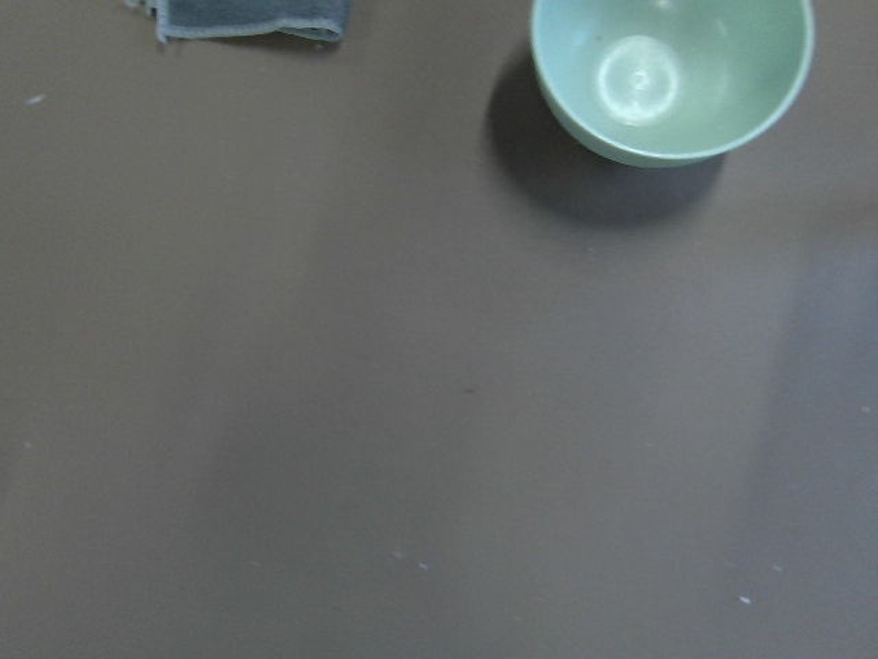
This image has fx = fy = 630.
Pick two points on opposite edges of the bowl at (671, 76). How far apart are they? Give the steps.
Physical span ≈ 12.8 cm
Edge pixels: (538, 83), (804, 83)
Span in the image = 804 − 538 = 266 px
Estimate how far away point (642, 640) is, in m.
0.325
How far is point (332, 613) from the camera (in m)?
0.329
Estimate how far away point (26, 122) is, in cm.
36.0
